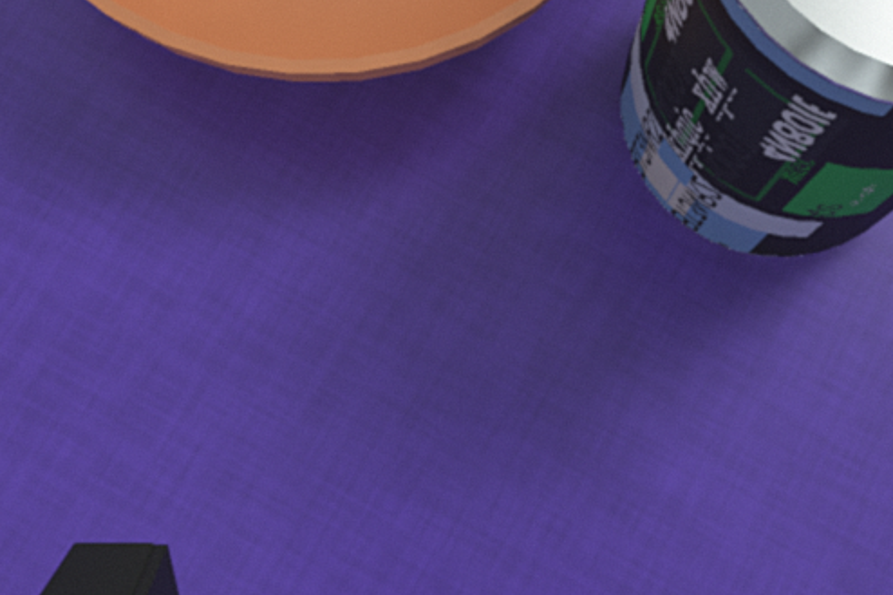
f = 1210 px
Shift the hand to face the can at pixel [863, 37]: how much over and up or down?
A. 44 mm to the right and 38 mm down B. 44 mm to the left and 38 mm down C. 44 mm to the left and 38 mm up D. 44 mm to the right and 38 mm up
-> D
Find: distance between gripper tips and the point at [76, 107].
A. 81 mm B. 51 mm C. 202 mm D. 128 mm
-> C
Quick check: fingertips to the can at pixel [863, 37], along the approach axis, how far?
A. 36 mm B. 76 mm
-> B
